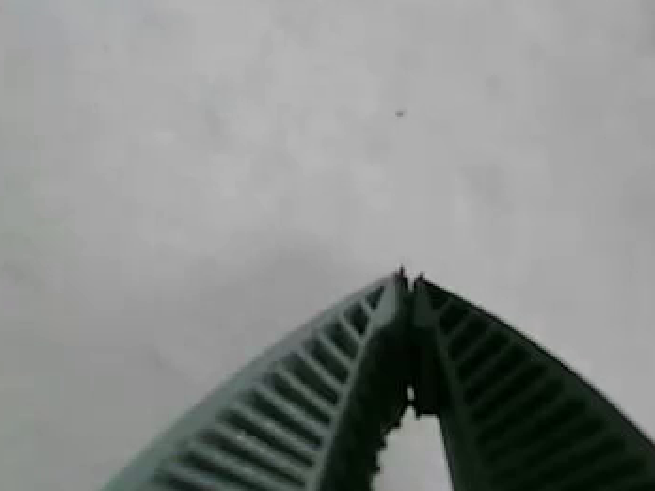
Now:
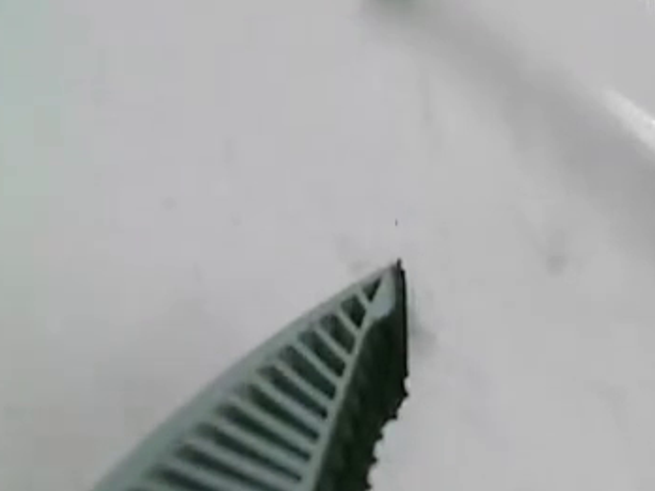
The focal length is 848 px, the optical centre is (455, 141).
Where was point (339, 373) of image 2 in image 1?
on the gripper
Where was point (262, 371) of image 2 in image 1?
on the gripper
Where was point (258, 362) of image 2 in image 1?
on the gripper
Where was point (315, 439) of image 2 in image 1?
on the gripper
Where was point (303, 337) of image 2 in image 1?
on the gripper
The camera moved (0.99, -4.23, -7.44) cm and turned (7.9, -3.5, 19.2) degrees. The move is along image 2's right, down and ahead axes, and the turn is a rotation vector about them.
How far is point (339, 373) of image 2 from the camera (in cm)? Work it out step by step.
Same point in image 1: it moves with the camera, so can't triangulate
Depth ≈ 10.9 cm
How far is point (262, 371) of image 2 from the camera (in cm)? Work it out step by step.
Same point in image 1: it moves with the camera, so can't triangulate
Depth ≈ 10.4 cm
